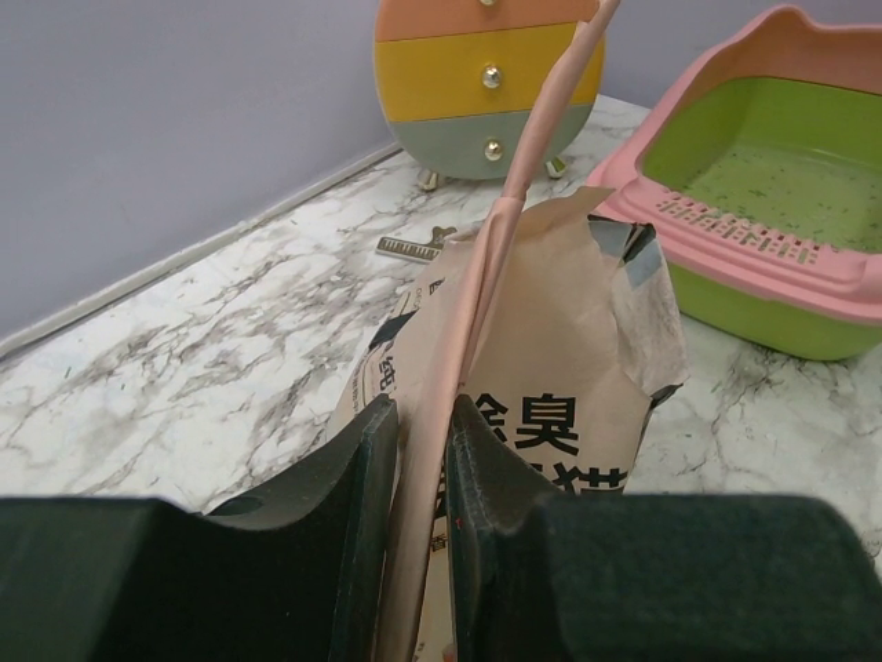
Prompt: If the gripper moves 6 cm in the direction it points, is it still short of the tan paper bag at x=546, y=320, or not?
Response: No.

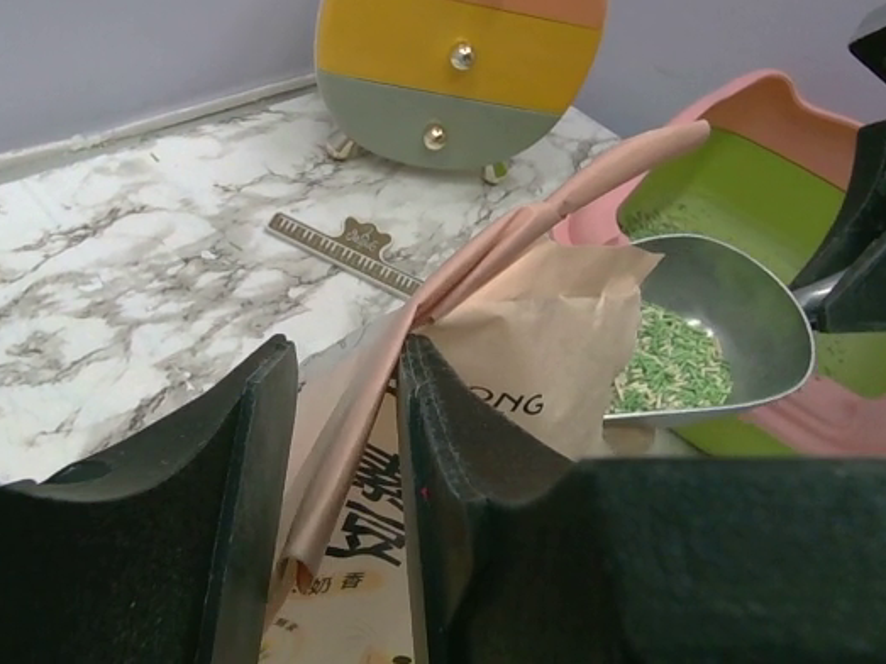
Prompt: If the gripper moves 21 cm in the direction it points, is it still short of the silver scoop at x=703, y=278, or not?
Response: No.

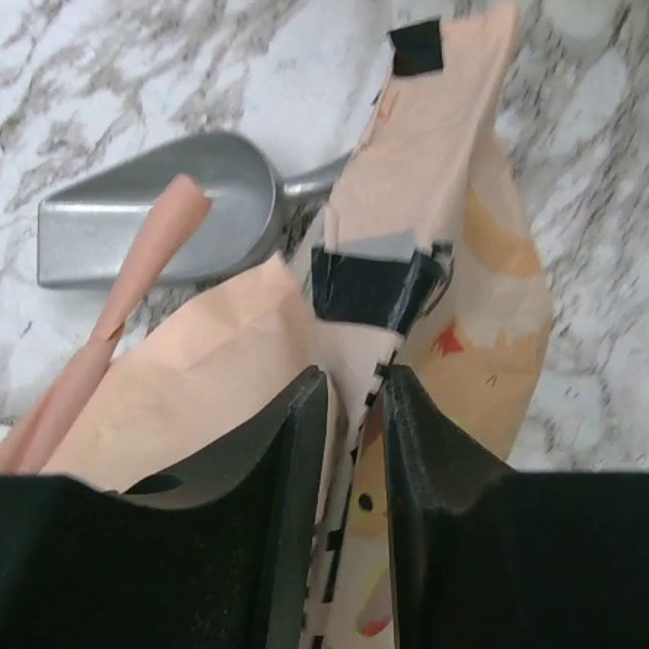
Prompt: If the gripper moves 29 cm in the direction it points, is it still short of the silver metal scoop, or not?
Response: No.

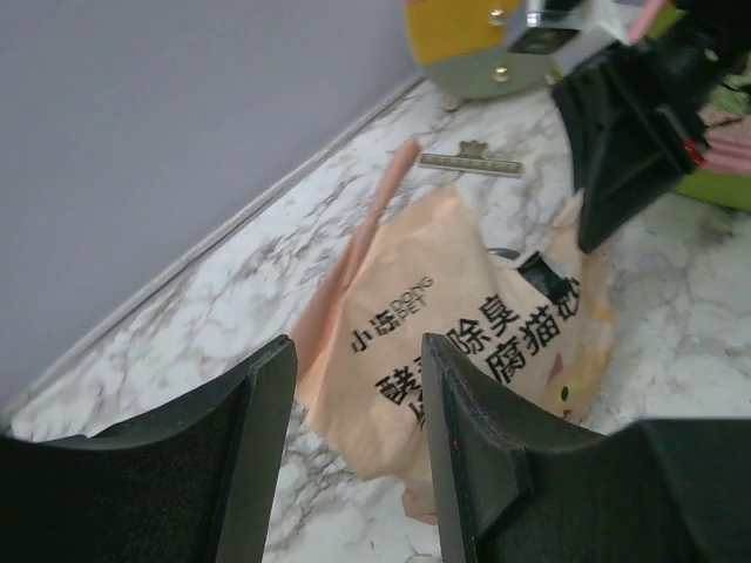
Prompt: If the gripper moves 5 cm in the direction it points, is it still short of the bag at x=530, y=317, or not?
Response: Yes.

